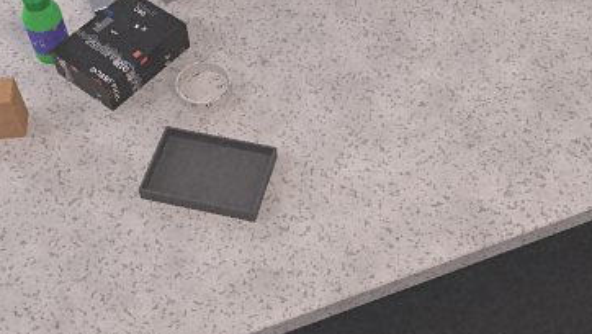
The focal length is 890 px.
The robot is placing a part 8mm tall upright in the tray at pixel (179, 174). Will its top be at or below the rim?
Yes.

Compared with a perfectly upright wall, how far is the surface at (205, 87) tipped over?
90 degrees.

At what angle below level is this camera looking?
54 degrees.

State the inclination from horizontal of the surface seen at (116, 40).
0 degrees.

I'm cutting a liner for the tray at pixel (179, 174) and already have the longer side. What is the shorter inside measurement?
83mm.

